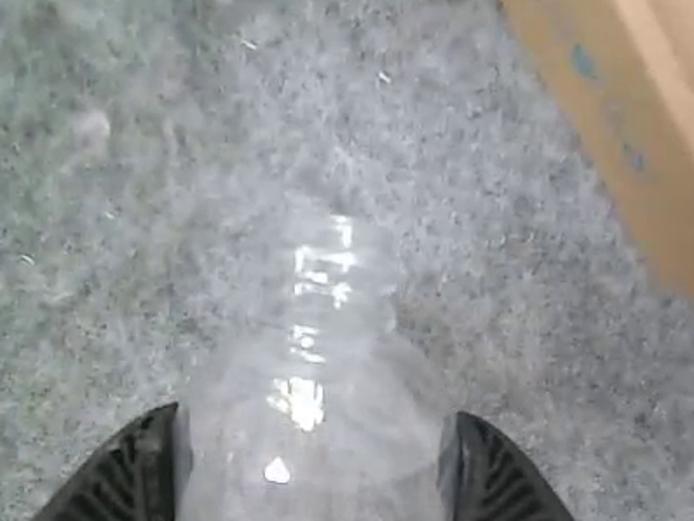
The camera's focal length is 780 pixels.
Q1. If you stretched a string from the spot at (149, 42) straight to the cardboard box at (679, 100), how long would it be?
A1. 12.0 centimetres

Q2. Does the cardboard box at (679, 100) fall at a range of less than 5.8 centimetres from the camera? True or false?
A2. false

Q3. Tell me the distance from the camera to the spot at (379, 225).
A3. 20.3 centimetres

Q4. Checking: how far is the spot at (25, 394) from my camera right now?
A4. 19.8 centimetres

Q5. How far is the spot at (304, 128) from where the picture was taken?
A5. 19.8 centimetres

